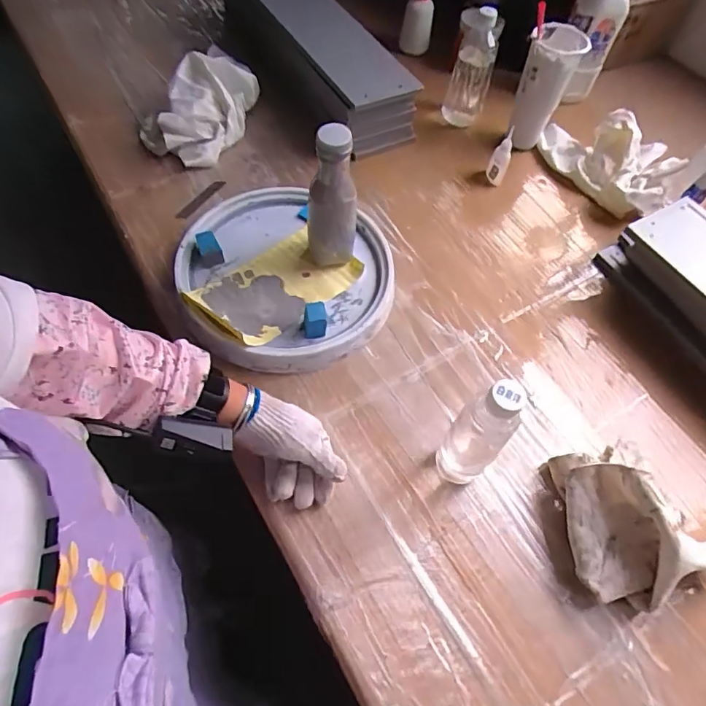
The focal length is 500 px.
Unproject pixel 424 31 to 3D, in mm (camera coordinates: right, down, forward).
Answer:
(149, -673, 1039)

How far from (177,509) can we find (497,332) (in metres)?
0.614

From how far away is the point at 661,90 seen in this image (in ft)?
3.561

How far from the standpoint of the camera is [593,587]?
0.517 meters

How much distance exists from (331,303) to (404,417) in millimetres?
185

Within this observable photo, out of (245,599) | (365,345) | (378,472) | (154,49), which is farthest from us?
(154,49)

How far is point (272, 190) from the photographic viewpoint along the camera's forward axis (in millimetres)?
775

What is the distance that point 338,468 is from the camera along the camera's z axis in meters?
0.541

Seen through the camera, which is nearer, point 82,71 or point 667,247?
point 667,247

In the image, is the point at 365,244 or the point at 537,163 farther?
the point at 537,163

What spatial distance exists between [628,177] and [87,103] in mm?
965

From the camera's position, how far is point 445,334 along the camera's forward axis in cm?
69.7

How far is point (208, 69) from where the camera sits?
0.888m

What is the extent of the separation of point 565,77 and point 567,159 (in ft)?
0.450

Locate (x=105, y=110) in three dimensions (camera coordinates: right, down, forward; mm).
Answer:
(-445, -436, 892)

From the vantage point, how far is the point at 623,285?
0.760 m

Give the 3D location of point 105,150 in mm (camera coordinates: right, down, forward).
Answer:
(-432, -353, 866)

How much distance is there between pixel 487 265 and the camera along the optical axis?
0.774 meters

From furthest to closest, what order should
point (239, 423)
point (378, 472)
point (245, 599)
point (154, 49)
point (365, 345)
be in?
point (154, 49)
point (245, 599)
point (365, 345)
point (378, 472)
point (239, 423)

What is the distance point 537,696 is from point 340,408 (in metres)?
0.360

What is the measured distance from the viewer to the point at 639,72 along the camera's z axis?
107.4 cm

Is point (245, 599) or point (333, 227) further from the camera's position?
point (245, 599)

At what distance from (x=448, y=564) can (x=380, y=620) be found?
94mm
